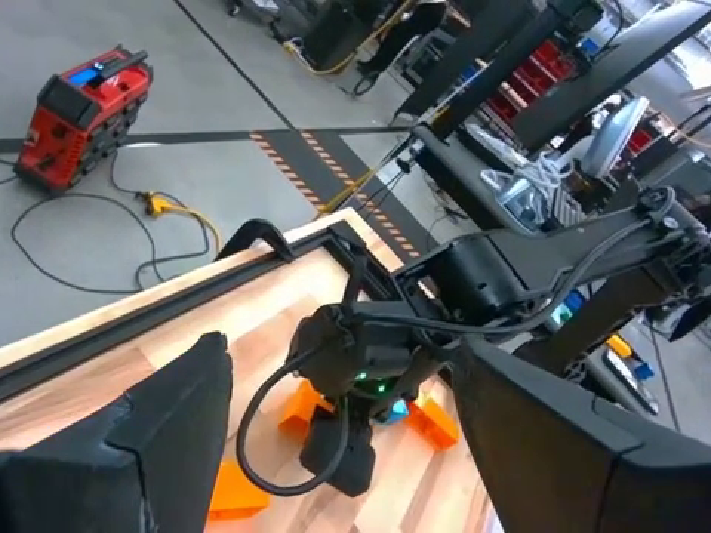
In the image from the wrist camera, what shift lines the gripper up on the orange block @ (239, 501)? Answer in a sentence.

The move is 6.0 cm left and 24.7 cm down.

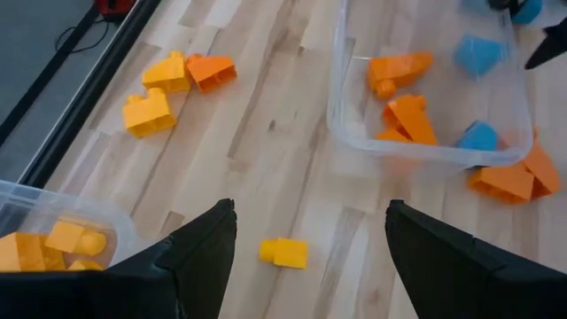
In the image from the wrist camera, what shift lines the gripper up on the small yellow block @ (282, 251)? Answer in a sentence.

The move is 1.5 cm left and 16.0 cm down.

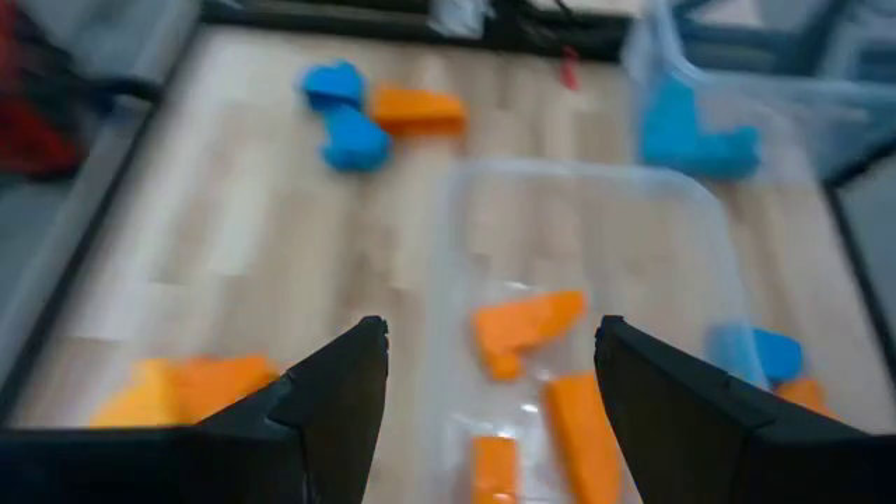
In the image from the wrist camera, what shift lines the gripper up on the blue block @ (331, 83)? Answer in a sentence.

The move is 14.0 cm left and 6.4 cm up.

